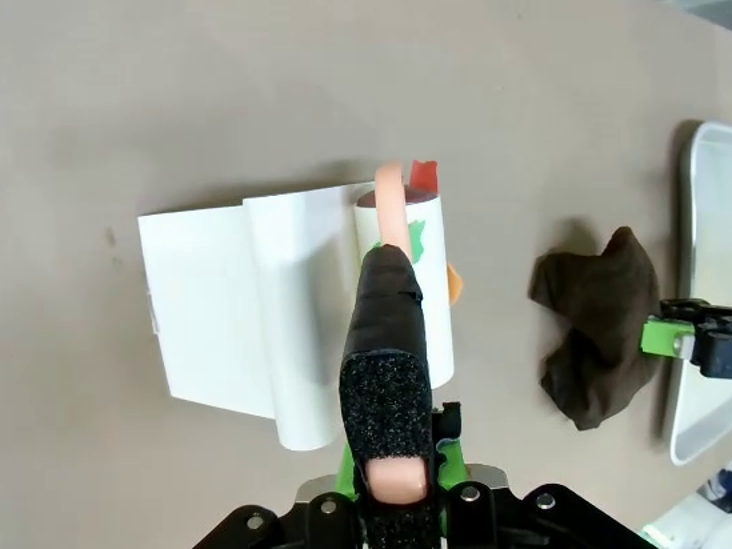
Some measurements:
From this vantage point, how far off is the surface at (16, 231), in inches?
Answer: 8.2 inches
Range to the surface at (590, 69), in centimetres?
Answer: 32.4 centimetres
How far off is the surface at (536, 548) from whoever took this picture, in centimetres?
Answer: 9.0 centimetres
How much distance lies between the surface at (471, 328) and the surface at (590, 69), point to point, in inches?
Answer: 8.7 inches
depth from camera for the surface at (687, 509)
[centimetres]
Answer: 62.8 centimetres
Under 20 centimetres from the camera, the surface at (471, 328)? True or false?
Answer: false
